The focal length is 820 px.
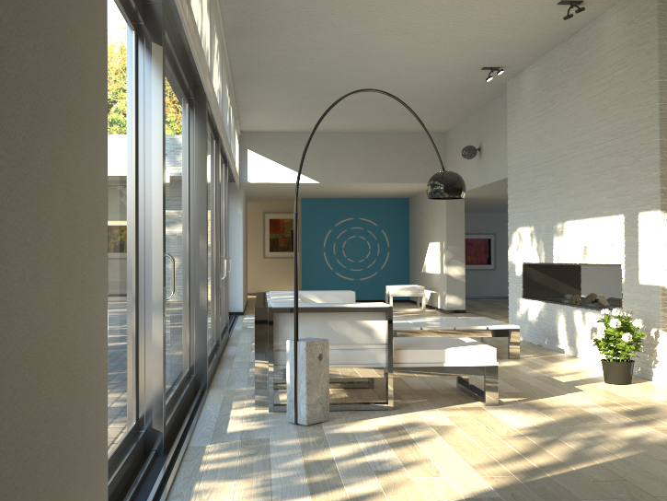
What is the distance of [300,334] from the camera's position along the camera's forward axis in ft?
16.8

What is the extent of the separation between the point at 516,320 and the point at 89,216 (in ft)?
26.8

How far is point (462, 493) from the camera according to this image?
3.30 meters

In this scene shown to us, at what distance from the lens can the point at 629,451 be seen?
400cm

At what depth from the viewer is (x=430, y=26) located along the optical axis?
7.44 metres

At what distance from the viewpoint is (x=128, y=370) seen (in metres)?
3.74

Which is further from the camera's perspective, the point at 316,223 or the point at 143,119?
the point at 316,223

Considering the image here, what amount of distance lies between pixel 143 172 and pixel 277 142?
970 centimetres

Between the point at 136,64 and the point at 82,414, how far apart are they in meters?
2.58

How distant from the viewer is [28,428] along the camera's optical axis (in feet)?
4.46

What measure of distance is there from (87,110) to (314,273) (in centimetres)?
1526

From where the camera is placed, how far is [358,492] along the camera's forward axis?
3.31 meters

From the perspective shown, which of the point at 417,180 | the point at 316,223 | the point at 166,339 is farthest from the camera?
the point at 316,223

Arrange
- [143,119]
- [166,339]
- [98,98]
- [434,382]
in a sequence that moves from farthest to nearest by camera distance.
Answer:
[434,382]
[166,339]
[143,119]
[98,98]

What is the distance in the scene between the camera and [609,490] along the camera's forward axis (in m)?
3.34

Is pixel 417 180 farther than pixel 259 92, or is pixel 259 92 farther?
pixel 417 180

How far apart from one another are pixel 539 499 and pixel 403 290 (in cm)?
1107

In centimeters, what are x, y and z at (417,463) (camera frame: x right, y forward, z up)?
(38, 377, -98)

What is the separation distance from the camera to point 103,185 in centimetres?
201

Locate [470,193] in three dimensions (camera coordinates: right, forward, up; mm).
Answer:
(2182, 13038, 902)

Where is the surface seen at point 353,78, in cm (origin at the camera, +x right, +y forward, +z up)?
(24, 960, 202)

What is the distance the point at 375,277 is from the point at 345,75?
27.0 feet

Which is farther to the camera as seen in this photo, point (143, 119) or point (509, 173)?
point (509, 173)
